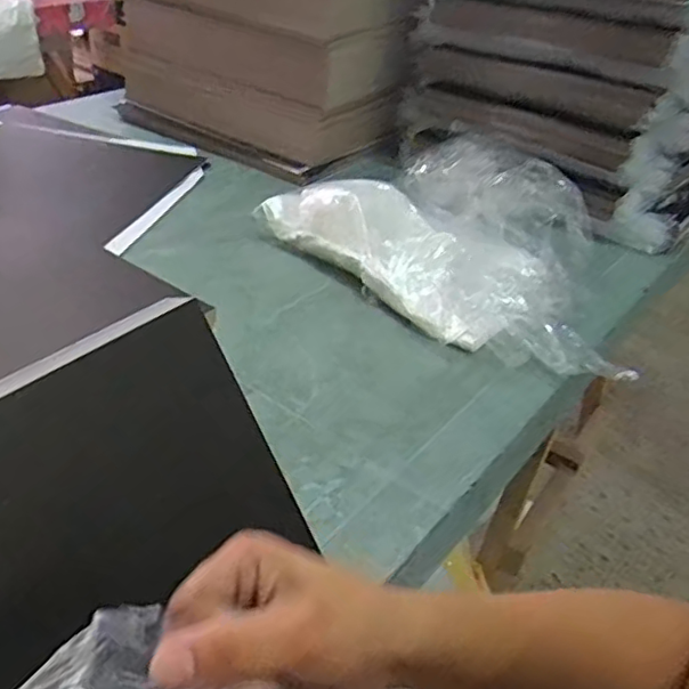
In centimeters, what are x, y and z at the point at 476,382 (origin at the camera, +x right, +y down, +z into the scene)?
(15.1, 4.4, 78.3)

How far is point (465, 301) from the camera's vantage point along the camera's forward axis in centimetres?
83.0

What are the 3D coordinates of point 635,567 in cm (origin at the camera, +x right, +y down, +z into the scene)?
(76.9, 58.9, 181.1)

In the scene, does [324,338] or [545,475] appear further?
[545,475]

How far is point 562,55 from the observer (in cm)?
101.1

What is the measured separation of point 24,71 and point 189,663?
243.2cm

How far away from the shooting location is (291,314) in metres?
0.830

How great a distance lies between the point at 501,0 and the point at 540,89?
0.482ft

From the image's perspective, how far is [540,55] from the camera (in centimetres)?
104.1

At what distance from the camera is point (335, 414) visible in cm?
72.7

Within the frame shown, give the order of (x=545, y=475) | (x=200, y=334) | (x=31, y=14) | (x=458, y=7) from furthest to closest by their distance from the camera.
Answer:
(x=31, y=14)
(x=545, y=475)
(x=458, y=7)
(x=200, y=334)

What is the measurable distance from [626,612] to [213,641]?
0.241 meters

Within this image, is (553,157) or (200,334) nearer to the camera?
(200,334)

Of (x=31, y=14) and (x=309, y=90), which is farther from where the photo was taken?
(x=31, y=14)

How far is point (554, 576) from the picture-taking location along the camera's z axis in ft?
5.308

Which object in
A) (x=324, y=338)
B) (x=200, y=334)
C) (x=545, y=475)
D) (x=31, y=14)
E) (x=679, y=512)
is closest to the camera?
(x=200, y=334)

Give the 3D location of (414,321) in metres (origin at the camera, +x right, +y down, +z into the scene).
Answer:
(0.090, -0.030, 0.878)

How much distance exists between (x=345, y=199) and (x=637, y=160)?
46.9 cm

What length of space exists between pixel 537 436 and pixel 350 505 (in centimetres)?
25.6

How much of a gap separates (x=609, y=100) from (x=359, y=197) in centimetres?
41.9

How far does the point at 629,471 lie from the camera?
6.458ft

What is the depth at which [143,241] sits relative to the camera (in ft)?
3.133

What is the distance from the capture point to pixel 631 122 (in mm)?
1035
